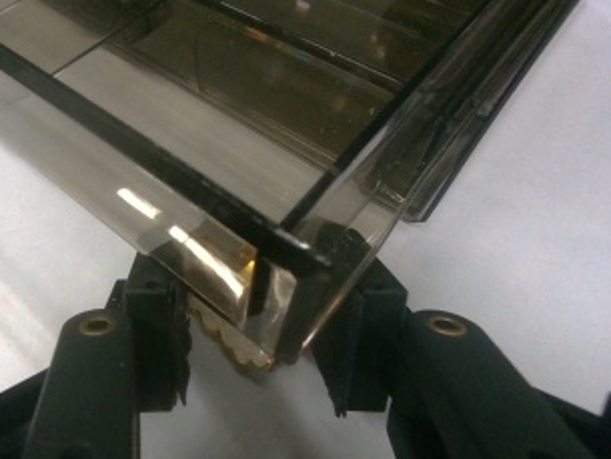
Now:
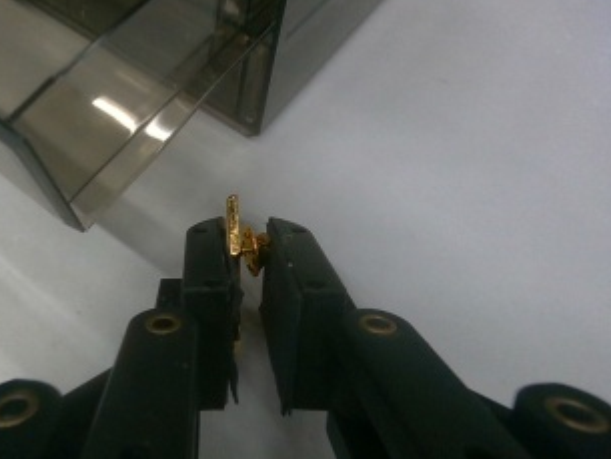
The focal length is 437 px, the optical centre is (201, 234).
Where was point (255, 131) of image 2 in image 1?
[421, 217]
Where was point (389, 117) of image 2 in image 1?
[573, 199]
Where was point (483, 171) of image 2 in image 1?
out of view
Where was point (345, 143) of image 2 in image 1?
[524, 231]
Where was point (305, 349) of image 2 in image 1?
on the gripper
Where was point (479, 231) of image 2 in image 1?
out of view
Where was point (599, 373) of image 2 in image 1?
out of view
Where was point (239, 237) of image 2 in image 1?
hidden
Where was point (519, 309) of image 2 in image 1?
out of view
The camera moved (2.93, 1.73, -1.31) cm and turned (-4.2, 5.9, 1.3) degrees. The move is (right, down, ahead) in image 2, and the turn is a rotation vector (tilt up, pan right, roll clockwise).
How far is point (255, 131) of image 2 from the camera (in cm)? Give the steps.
In image 1: (421, 217)
Lens distortion: small
Corrected for the turn = (421, 217) rotated by (4.2, -5.9, -1.3) degrees = (367, 182)
Parallax in x = 367 − 255 = 112 px
Pixels from centre = 367 − 201 = 166 px
Depth = (focal length × move right − pixels from centre × move ahead) ÷ parallax = (437 × 2.93 − 166 × (-1.31)) ÷ 112 = (1280.41 − (-217.46)) ÷ 112 = 1497.87 ÷ 112 = 13.4 cm
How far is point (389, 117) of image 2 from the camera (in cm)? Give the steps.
In image 1: (573, 199)
Lens distortion: small
Corrected for the turn = (573, 199) rotated by (4.2, -5.9, -1.3) degrees = (503, 163)
Parallax in x = 503 − 389 = 114 px
Pixels from centre = 503 − 201 = 302 px
Depth = (focal length × move right − pixels from centre × move ahead) ÷ parallax = (437 × 2.93 − 302 × (-1.31)) ÷ 114 = (1280.41 − (-395.62)) ÷ 114 = 1676.03 ÷ 114 = 14.7 cm
